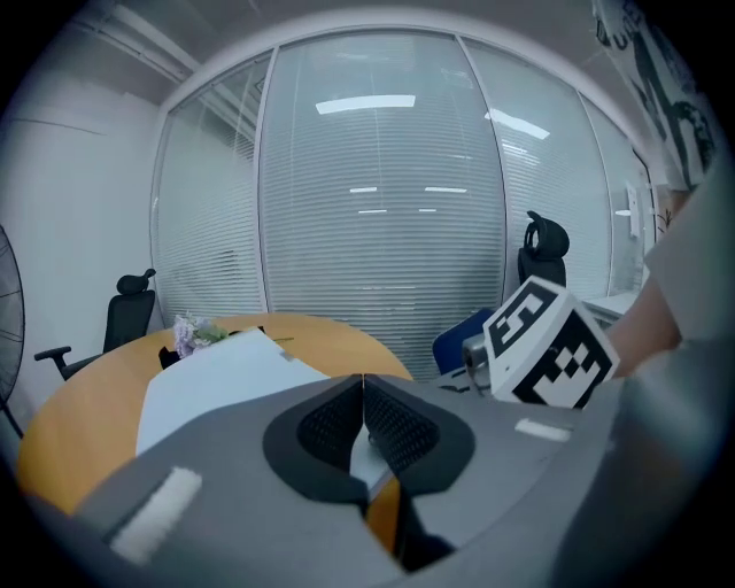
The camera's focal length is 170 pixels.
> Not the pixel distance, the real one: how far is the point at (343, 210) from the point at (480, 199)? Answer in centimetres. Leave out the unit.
59
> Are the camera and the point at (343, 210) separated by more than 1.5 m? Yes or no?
No.
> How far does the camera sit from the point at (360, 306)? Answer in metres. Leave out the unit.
0.74
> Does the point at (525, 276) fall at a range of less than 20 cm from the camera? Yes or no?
No.
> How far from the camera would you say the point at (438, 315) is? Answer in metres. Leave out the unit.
0.72
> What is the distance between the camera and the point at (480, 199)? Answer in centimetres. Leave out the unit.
61
